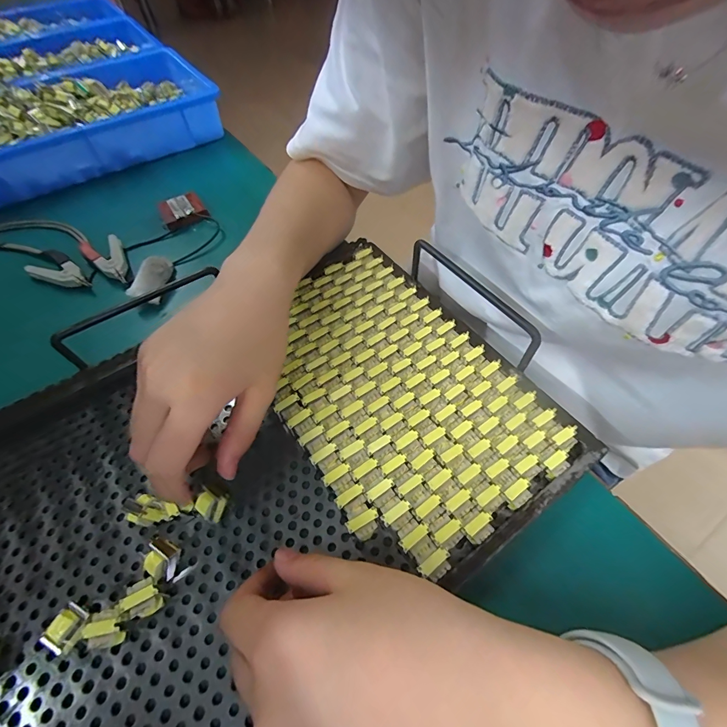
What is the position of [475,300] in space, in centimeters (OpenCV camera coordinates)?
(10.8, -6.0, 35.5)

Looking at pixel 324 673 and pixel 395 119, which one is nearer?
pixel 324 673

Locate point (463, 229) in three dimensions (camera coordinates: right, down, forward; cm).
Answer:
(8.9, -12.0, 33.1)

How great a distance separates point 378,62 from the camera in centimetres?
25.2

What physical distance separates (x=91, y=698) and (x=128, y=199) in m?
0.556

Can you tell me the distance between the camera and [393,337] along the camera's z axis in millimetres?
302

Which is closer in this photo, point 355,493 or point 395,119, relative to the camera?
point 355,493

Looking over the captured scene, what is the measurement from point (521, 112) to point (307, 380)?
0.721 feet

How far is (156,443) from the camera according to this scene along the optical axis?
7.58 inches

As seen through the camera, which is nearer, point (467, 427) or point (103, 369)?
point (467, 427)

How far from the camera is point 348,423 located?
0.261 metres

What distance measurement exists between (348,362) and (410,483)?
0.340 ft

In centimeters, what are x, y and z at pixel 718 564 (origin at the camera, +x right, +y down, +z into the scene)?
(81.3, 46.1, 84.6)

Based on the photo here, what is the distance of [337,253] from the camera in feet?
1.199

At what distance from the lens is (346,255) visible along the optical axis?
367 mm

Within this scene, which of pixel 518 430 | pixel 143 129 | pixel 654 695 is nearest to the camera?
pixel 654 695

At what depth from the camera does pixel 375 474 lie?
9.46 inches

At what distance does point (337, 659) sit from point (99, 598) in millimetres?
172

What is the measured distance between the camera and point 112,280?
37.7 cm

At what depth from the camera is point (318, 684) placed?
0.427ft

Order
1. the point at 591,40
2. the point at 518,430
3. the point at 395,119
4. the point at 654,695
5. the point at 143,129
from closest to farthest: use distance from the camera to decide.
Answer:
the point at 654,695 → the point at 591,40 → the point at 518,430 → the point at 395,119 → the point at 143,129

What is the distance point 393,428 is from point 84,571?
0.212m

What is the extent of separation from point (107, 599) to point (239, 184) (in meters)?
0.594
